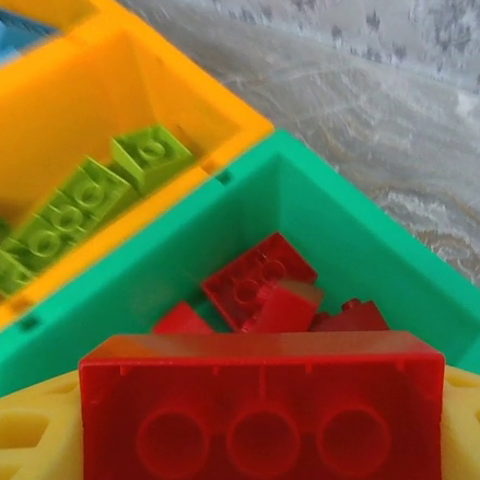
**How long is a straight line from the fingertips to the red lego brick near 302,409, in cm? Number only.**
2.9

